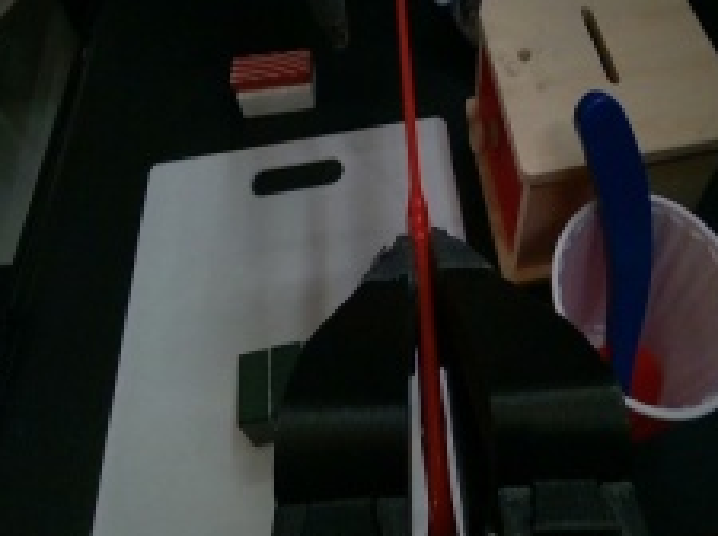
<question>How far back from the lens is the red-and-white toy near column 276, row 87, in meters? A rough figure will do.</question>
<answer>I'd say 0.47 m.</answer>
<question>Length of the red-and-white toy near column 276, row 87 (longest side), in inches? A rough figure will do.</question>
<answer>close to 3 in</answer>
